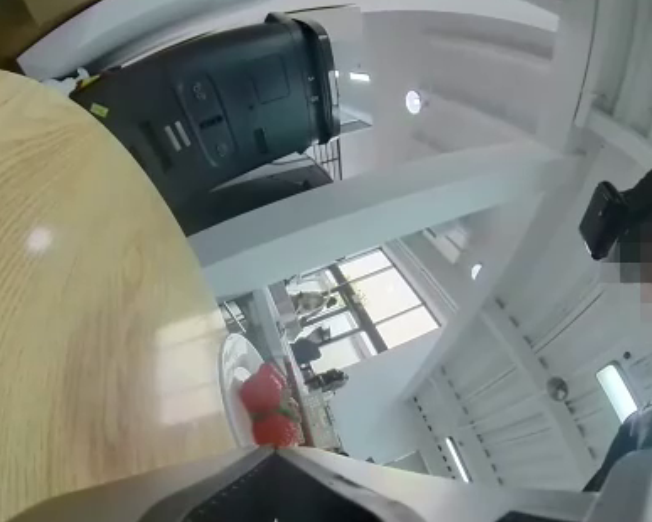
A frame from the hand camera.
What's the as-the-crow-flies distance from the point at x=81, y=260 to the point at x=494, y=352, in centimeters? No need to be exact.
roughly 316 cm
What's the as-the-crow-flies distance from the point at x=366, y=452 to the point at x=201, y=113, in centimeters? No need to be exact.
roughly 491 cm
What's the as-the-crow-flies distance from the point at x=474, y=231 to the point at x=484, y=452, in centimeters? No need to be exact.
roughly 372 cm
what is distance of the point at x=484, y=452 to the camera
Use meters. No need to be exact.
roughly 2.67 m
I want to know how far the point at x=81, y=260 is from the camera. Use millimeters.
roughly 129 mm
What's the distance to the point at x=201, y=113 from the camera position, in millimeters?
roughly 766 mm
